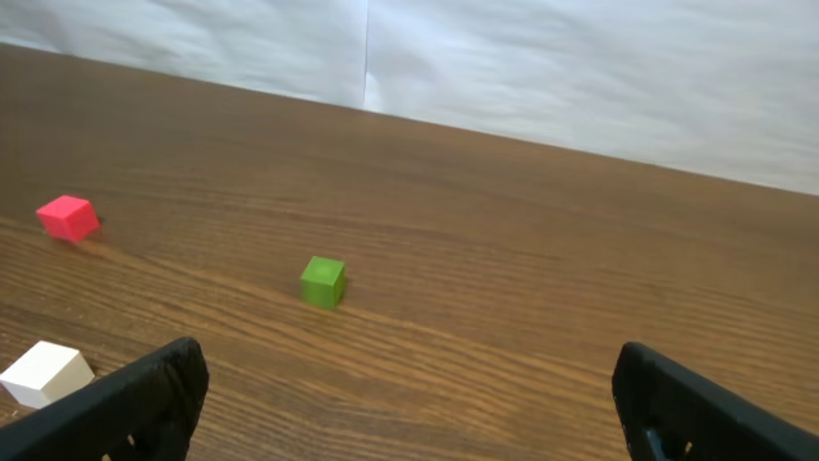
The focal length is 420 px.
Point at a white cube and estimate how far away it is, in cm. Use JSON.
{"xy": [49, 372], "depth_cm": 23.1}
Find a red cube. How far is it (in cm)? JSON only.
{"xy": [69, 219], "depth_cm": 34.7}
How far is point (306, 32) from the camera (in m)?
0.605
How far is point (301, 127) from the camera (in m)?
0.579
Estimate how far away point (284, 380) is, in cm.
27.0
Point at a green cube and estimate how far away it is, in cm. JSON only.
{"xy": [323, 281], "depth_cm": 31.6}
